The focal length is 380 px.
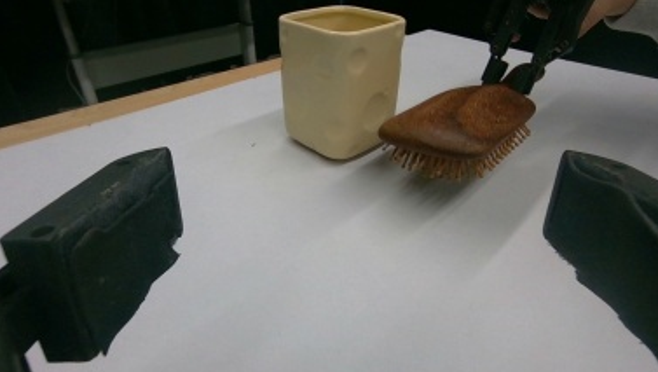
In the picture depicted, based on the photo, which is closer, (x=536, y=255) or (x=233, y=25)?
(x=536, y=255)

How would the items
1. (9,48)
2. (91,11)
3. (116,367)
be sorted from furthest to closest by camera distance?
(91,11) → (9,48) → (116,367)

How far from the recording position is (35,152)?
0.34m

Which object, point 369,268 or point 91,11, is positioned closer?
point 369,268

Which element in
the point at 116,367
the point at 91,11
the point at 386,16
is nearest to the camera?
the point at 116,367

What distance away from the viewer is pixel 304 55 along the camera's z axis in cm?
28.9

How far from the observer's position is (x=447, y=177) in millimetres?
314

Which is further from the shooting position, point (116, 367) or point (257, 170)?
point (257, 170)

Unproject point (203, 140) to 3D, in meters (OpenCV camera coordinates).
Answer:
(-0.119, -0.043, 0.361)

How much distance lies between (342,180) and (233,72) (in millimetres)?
344

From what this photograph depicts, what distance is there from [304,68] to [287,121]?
0.06 metres

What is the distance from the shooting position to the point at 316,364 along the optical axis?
18.4 centimetres

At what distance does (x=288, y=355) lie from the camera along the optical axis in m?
0.19

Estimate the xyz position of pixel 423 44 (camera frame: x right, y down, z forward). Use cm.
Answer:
(16.0, -24.0, 63.5)

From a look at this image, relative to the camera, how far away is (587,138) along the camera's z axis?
1.227 feet

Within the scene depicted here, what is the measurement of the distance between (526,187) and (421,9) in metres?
1.15

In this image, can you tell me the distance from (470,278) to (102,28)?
1.99 metres

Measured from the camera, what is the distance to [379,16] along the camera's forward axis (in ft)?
1.03

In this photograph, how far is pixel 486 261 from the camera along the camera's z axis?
0.24 metres

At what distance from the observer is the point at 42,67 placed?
5.125ft

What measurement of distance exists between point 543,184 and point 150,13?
6.515 feet

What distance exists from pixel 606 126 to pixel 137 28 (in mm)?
1974

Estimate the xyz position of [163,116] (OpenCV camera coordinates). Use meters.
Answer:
(-0.176, -0.074, 0.404)
